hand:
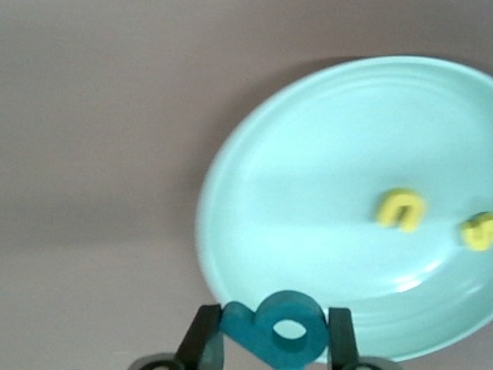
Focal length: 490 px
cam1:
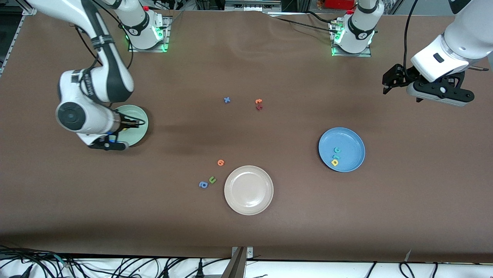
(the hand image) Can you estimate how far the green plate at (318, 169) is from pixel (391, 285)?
9.8 centimeters

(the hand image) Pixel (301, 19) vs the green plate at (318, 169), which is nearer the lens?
pixel (301, 19)

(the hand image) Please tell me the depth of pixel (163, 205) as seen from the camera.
28.5 centimeters

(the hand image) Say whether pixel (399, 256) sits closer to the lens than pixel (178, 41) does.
nope

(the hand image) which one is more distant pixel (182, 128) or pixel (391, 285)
pixel (391, 285)

